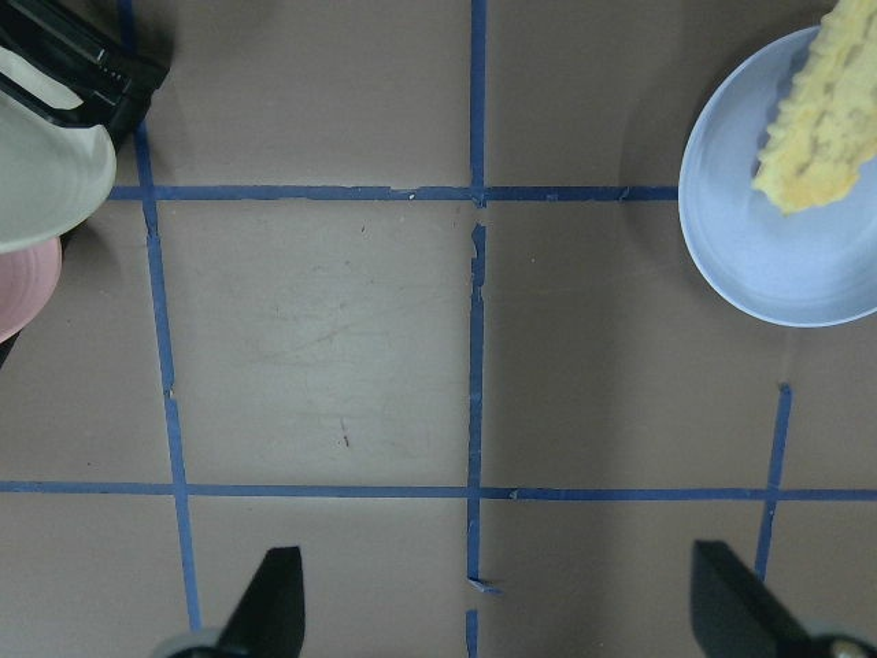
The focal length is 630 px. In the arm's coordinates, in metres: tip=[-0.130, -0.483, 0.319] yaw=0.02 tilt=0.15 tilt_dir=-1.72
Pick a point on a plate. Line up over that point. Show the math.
Plate: pixel (802, 267)
Spot straight below the gripper: (469, 296)
Error right in the picture ≈ 0.244 m
Error up in the picture ≈ 0.021 m
Picture right, in the arm's axes = (cos(yaw), sin(yaw)) = (cos(0.02), sin(0.02)) = (1.000, 0.020)
Picture up, in the arm's axes = (-sin(yaw), cos(yaw)) = (-0.020, 1.000)
Move = error right * picture right + error up * picture up = 0.244 * (1.000, 0.020) + 0.021 * (-0.020, 1.000) = (0.244, 0.026) m
Target = tip + move = (-0.130, -0.483) + (0.244, 0.026) = (0.114, -0.457) m
Length of the move = sqrt(0.244^2 + 0.026^2) = 0.245 m
Lined up already (within 0.02 m)? 0.245 >= 0.02, so no
